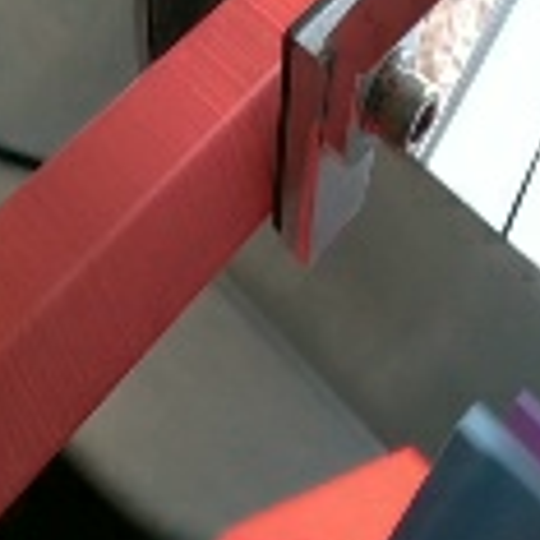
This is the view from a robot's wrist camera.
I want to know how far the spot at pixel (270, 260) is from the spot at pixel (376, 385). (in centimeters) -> 11.2 cm.
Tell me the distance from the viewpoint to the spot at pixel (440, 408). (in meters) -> 0.526 m.
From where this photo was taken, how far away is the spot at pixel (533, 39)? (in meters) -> 2.523 m.
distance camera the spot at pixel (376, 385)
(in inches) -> 21.3 in.
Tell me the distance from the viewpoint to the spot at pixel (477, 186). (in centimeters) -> 251.3 cm.
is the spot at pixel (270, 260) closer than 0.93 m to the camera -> Yes.
